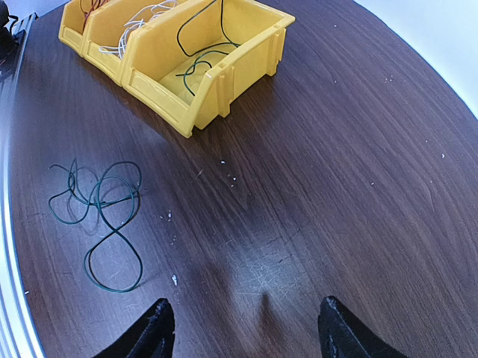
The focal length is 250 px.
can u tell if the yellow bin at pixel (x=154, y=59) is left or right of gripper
left
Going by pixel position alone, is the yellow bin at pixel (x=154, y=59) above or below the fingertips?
above
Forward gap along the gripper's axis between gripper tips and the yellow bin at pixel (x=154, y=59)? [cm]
24.1
